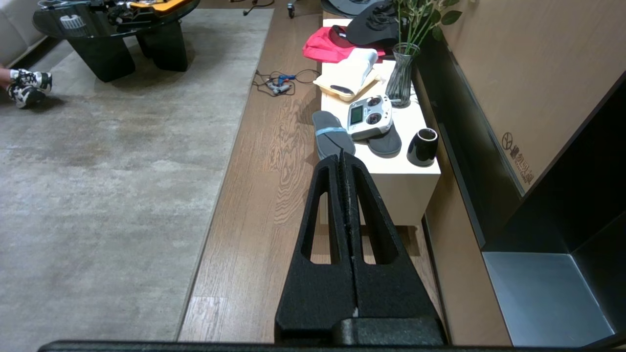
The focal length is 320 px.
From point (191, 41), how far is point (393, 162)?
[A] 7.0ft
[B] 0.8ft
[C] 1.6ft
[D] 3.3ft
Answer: A
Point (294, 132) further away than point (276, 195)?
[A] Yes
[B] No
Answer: A
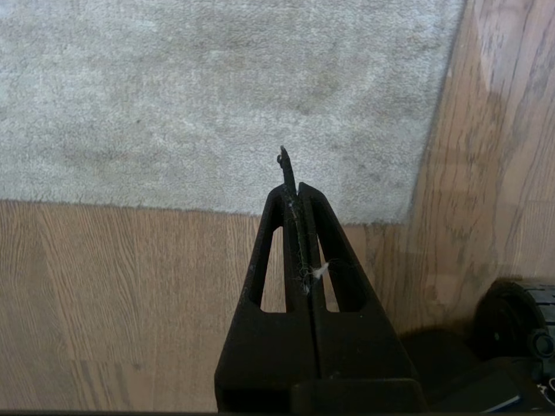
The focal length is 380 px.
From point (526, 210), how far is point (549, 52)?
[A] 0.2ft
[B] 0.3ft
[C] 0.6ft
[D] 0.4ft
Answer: C
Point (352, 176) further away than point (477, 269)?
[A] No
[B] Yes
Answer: A
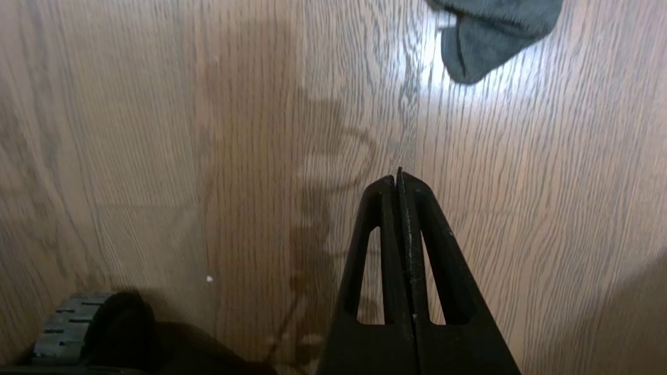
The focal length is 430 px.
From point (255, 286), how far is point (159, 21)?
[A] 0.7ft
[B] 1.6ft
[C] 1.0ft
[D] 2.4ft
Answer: C
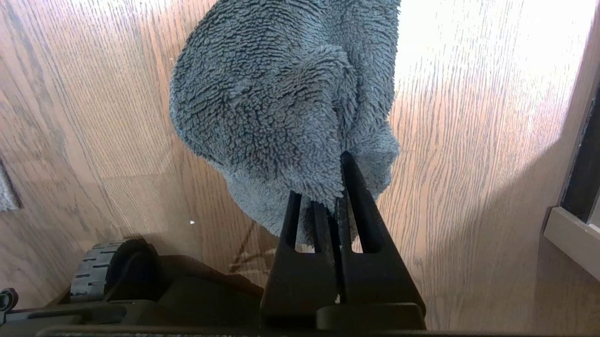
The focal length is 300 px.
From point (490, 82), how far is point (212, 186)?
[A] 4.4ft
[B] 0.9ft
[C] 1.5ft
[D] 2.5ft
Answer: C
